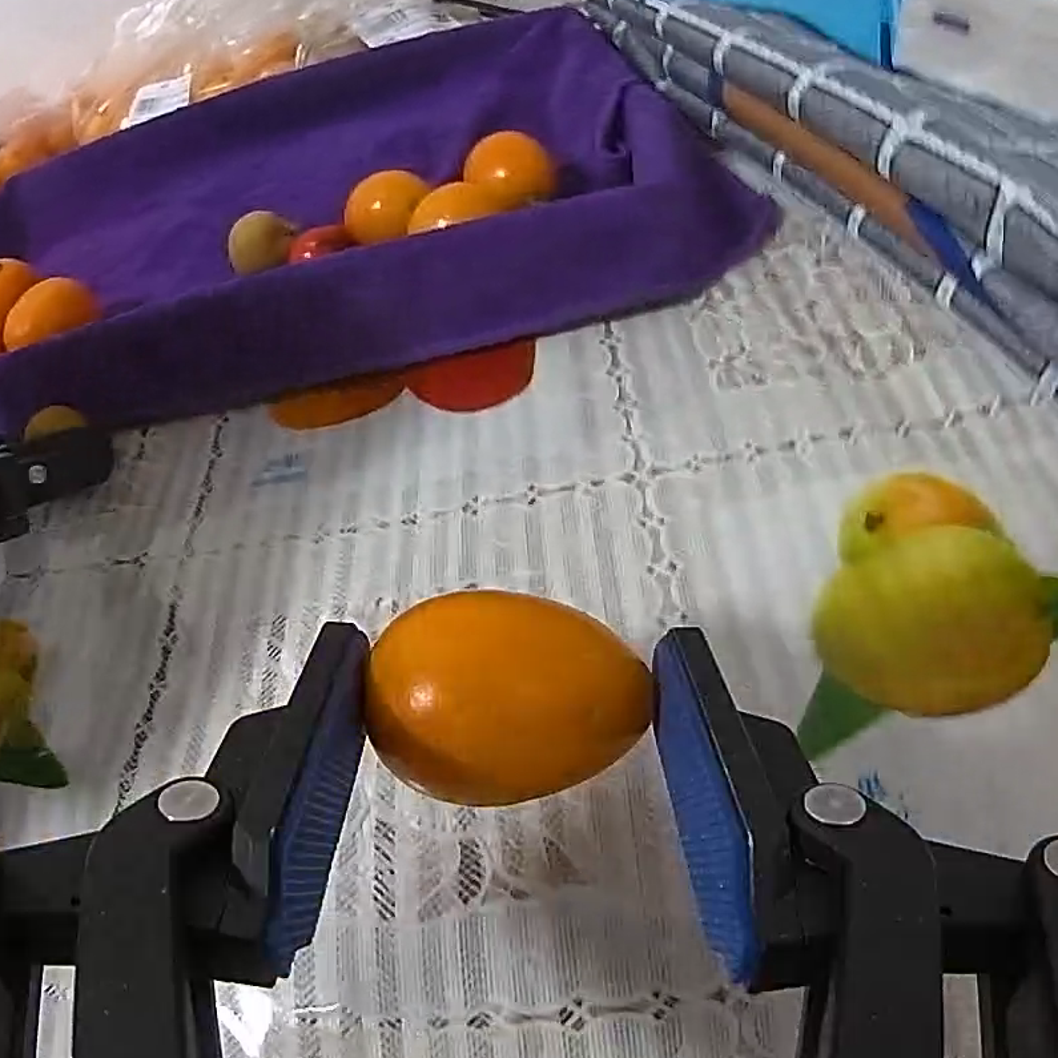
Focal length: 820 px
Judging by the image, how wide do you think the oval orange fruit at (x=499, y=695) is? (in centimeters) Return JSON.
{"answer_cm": 4.0}
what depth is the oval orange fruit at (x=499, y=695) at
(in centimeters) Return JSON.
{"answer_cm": 10.2}
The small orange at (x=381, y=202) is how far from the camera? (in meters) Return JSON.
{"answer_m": 0.263}
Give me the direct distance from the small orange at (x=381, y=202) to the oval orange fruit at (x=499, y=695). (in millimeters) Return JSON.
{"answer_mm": 201}
